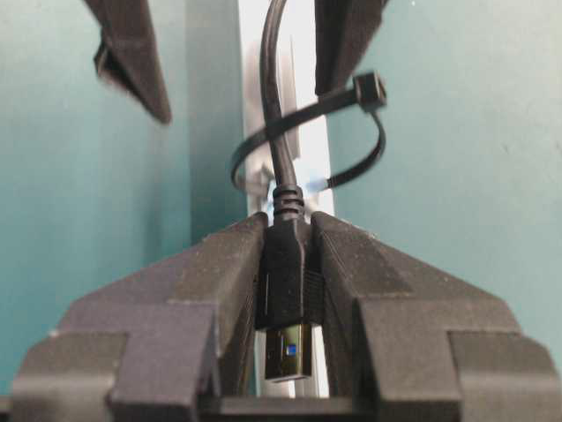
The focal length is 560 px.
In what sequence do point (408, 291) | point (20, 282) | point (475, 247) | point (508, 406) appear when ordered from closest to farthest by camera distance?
1. point (508, 406)
2. point (408, 291)
3. point (20, 282)
4. point (475, 247)

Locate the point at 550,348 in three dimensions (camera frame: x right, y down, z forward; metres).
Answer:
(0.103, 0.053, 0.216)

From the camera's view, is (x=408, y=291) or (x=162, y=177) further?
(x=162, y=177)

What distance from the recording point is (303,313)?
0.135 m

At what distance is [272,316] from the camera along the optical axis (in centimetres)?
13.8

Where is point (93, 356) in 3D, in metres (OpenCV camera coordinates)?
(-0.024, 0.018, 0.070)

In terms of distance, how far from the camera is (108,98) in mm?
225

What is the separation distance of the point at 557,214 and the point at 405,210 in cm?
6.4

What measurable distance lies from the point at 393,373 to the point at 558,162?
0.665 ft

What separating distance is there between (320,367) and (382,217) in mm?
68

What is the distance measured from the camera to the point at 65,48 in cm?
23.0

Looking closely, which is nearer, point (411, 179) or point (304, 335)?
point (304, 335)

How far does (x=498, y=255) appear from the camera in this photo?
22.4 centimetres

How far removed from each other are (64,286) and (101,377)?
0.492ft

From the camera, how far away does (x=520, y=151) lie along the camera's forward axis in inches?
9.36

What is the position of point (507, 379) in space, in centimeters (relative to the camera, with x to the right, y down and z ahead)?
(2.7, 2.0, 6.7)

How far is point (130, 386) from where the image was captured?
0.216ft

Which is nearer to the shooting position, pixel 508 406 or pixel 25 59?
pixel 508 406

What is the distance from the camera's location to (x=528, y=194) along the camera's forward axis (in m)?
0.233

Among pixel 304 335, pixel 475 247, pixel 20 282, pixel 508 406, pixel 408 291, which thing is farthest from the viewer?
pixel 475 247

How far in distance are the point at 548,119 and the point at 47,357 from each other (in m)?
0.233

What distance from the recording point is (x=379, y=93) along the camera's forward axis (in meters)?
0.128

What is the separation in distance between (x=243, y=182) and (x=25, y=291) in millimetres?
94
